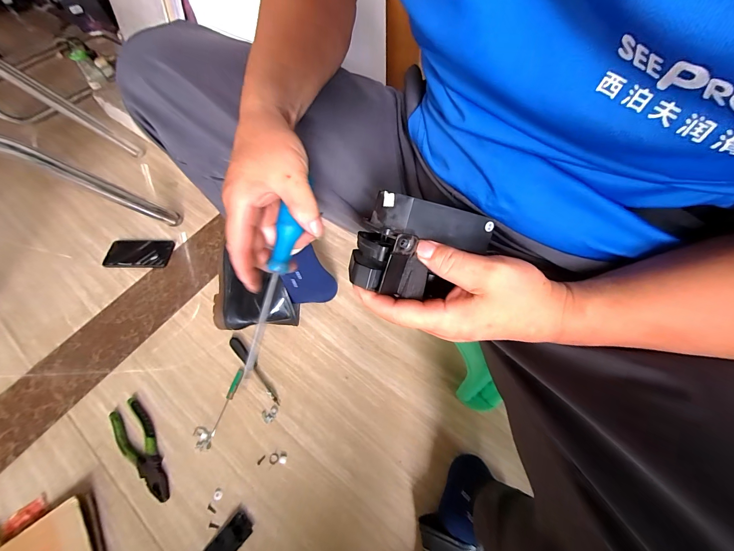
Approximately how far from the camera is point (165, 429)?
1.885 ft

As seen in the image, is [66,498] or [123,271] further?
[123,271]

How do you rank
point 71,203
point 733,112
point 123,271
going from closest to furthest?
point 733,112 < point 123,271 < point 71,203

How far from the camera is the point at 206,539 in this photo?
495mm

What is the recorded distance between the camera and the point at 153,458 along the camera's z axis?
0.546m

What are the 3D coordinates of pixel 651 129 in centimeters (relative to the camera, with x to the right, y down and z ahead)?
(13.3, -6.8, 14.4)

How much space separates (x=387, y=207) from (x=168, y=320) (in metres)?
0.674

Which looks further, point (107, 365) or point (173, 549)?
point (107, 365)

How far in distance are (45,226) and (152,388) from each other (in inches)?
27.07

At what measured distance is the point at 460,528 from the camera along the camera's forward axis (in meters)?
0.411

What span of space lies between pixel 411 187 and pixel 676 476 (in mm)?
300

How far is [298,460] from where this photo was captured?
1.789 ft

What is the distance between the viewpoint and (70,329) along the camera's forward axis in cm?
69.8

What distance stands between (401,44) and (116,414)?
96.3cm

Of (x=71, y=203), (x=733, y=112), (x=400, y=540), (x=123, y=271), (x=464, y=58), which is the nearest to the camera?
(x=733, y=112)

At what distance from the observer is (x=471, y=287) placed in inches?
8.56

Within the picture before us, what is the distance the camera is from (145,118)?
344 mm

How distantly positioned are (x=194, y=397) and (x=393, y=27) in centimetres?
87.0

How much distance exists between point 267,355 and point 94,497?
14.14 inches

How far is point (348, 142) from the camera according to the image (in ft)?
1.178

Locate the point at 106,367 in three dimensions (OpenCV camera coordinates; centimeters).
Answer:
(-55.0, 19.5, 65.2)

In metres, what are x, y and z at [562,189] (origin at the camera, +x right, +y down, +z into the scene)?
(0.145, -0.063, 0.228)

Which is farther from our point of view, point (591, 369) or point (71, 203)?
point (71, 203)
